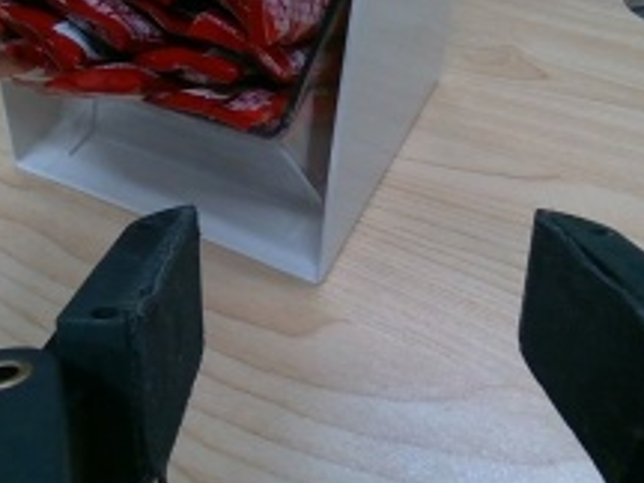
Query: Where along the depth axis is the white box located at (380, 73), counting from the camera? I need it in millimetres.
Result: The white box located at (380, 73) sits 202 mm from the camera.
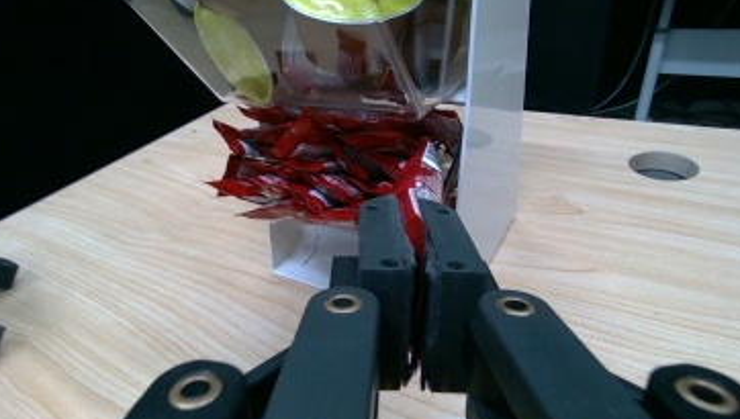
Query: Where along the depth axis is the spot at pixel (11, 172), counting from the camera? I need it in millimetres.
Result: The spot at pixel (11, 172) sits 838 mm from the camera.
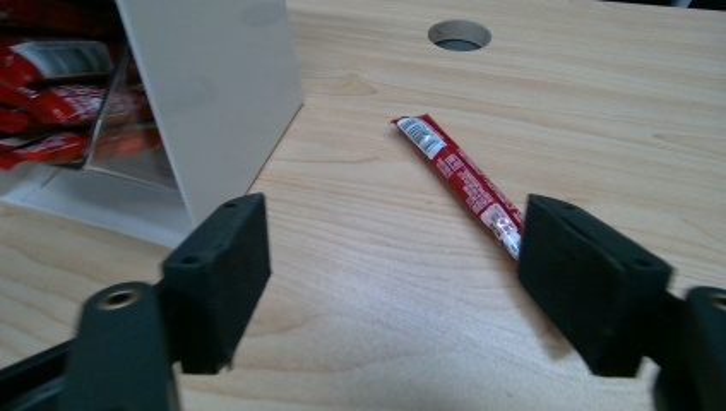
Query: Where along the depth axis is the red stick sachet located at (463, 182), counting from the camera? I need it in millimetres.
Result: The red stick sachet located at (463, 182) sits 186 mm from the camera.
